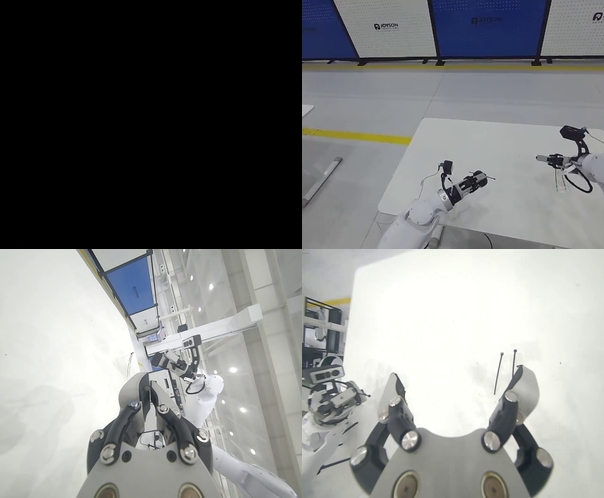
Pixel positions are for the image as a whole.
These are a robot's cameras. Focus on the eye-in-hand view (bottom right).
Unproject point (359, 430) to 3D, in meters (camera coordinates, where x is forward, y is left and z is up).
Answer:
(0.458, 0.445, -0.284)

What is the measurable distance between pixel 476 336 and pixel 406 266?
34.6 cm

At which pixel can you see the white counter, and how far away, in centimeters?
(453,307), 28.7 centimeters

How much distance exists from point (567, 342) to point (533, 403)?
0.19 metres

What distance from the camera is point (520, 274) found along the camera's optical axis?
8.79 inches

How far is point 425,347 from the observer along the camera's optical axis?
325mm

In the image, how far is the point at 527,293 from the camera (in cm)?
21.8

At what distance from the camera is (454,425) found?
280 mm

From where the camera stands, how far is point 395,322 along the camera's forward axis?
36.8 cm

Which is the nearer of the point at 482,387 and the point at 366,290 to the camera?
the point at 482,387

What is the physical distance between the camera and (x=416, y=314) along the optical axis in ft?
1.10

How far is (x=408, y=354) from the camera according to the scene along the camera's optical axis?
351mm

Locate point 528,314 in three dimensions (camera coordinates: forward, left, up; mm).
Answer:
(217, -140, 105)

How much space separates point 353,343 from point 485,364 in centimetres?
57.5

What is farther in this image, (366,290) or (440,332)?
(366,290)

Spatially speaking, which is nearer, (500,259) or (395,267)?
(500,259)

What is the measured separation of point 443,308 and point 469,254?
143mm

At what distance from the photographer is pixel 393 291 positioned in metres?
0.37
